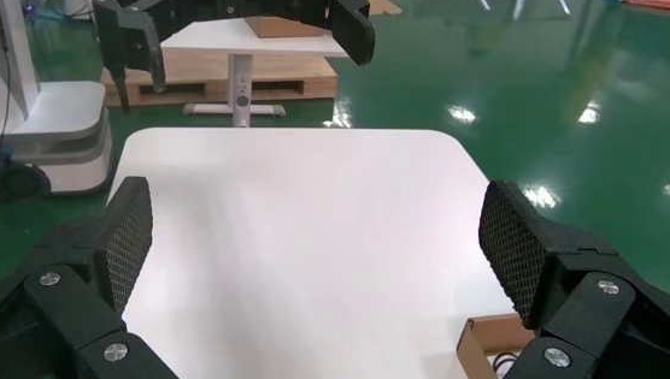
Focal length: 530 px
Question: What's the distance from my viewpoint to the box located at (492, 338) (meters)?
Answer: About 0.555 metres

